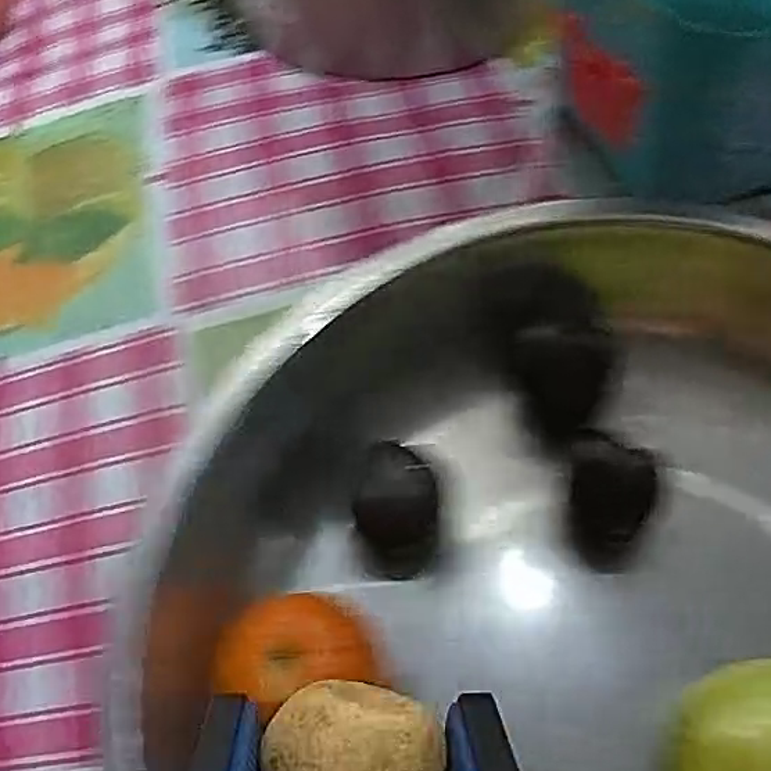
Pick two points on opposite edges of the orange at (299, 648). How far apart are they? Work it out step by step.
Actual size ≈ 3.5 cm
Edge pixels: (213, 677), (366, 627)
Size in the image = √((366 − 213)² + (677 − 627)²) = 161 px
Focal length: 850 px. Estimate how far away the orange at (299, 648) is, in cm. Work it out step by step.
Depth = focal length × actual size / size in the image = 850 × 3.5 / 161 = 18.5 cm
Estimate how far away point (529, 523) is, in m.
0.206
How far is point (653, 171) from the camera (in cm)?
22.0
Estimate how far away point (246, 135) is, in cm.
27.4
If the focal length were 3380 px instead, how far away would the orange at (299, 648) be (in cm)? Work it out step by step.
Depth = focal length × actual size / size in the image = 3380 × 3.5 / 161 = 73.5 cm
